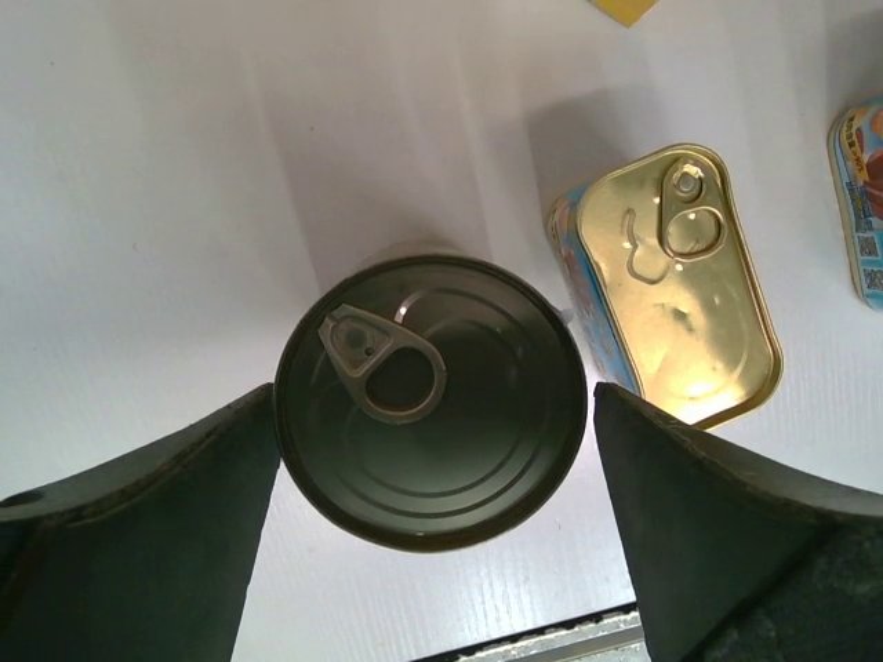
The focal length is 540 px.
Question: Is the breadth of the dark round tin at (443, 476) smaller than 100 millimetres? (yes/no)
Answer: yes

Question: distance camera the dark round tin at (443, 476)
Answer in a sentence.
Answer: In this image, the depth of the dark round tin at (443, 476) is roughly 133 millimetres.

